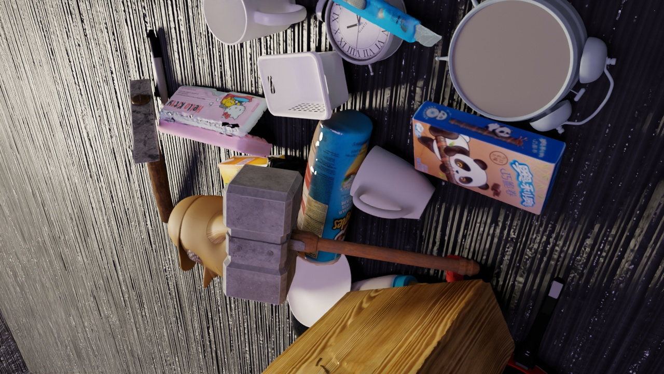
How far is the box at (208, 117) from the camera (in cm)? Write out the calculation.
Opposite edges: (158, 116), (271, 144)
True size across the line of sight ≈ 18.3 cm
Apparent size = √((271 − 158)² + (144 − 116)²) = 116 px
Focal length ≈ 480 px
Depth = focal length × true size / apparent size = 480 × 18.3 / 116 = 75.7 cm
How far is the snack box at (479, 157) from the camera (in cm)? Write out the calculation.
Opposite edges: (412, 129), (555, 177)
True size across the line of sight ≈ 16.3 cm
Apparent size = √((555 − 412)² + (177 − 129)²) = 151 px
Depth = focal length × true size / apparent size = 480 × 16.3 / 151 = 51.8 cm
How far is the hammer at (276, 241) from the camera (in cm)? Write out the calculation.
Opposite edges: (222, 266), (479, 266)
True size across the line of sight ≈ 32.6 cm
Apparent size = 479 − 222 = 257 px
Depth = focal length × true size / apparent size = 480 × 32.6 / 257 = 60.9 cm
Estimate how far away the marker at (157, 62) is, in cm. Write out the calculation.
Opposite edges: (151, 28), (164, 103)
True size across the line of sight ≈ 13.1 cm
Apparent size = √((164 − 151)² + (103 − 28)²) = 76 px
Depth = focal length × true size / apparent size = 480 × 13.1 / 76 = 82.7 cm
